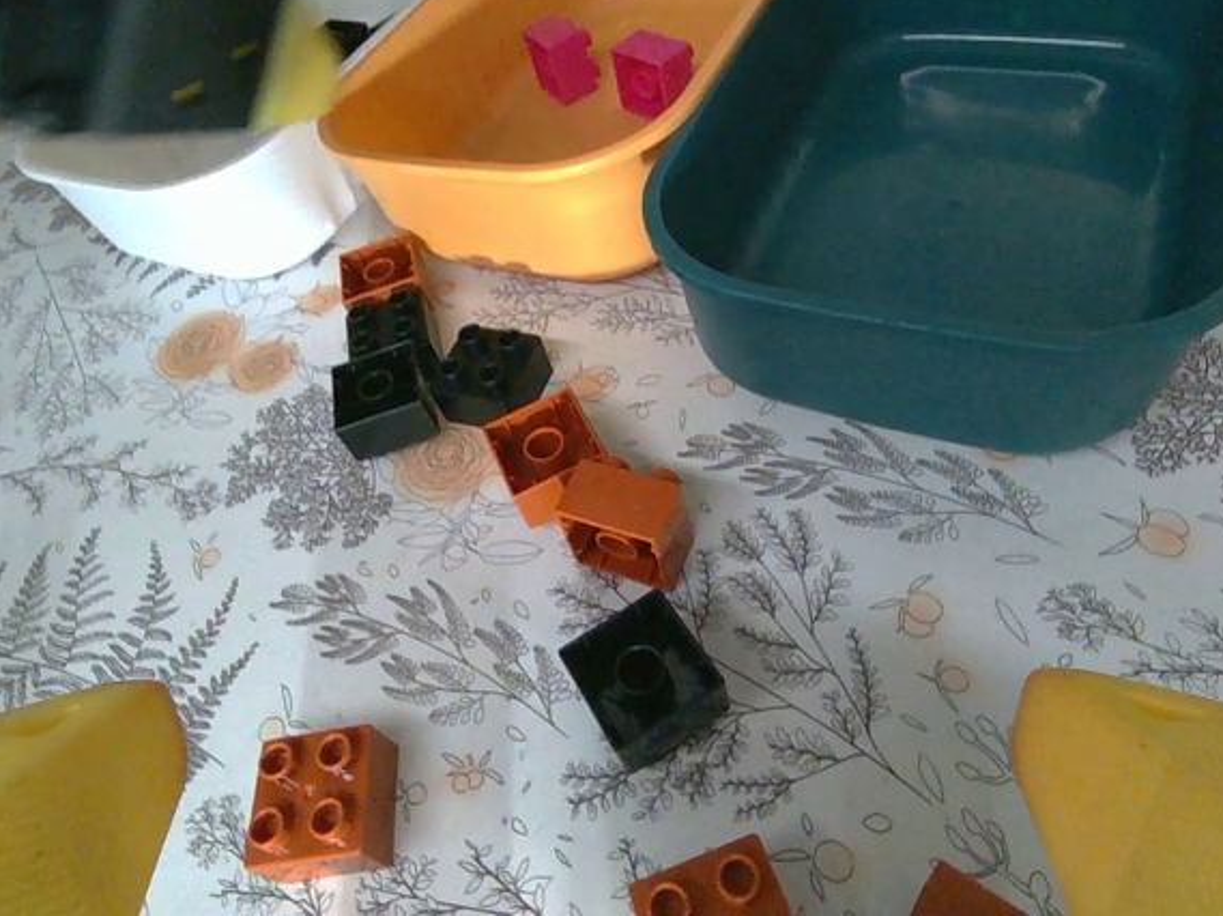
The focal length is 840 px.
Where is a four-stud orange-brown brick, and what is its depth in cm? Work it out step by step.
Location: (323, 798)
Edge pixels: (322, 732), (322, 876)
Apparent span = 876 − 732 = 144 px
Physical span ≈ 3.4 cm
Depth = focal length × physical span ÷ apparent span = 840 × 3.4 ÷ 144 = 19.8 cm
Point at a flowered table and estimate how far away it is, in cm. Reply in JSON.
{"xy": [927, 594], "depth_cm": 23.0}
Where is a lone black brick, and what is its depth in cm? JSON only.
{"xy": [641, 678], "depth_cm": 21.3}
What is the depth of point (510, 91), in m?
0.43
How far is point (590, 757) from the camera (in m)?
0.22
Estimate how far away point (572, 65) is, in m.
0.40
